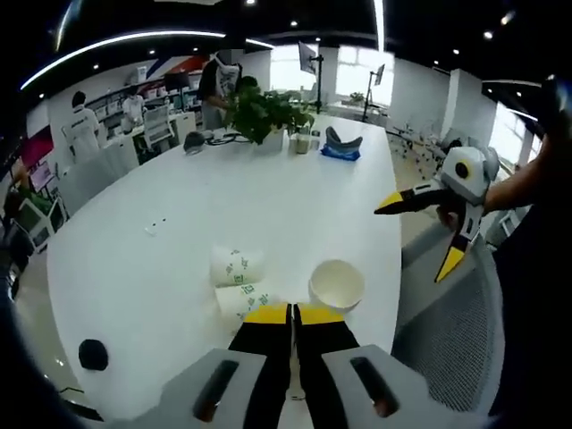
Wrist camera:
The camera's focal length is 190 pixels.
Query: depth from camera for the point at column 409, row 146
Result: 3437mm
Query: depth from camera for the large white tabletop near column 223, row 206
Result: 508mm
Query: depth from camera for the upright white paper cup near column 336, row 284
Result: 224mm
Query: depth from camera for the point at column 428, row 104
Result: 3493mm
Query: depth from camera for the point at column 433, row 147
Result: 2500mm
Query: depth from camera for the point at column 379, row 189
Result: 605mm
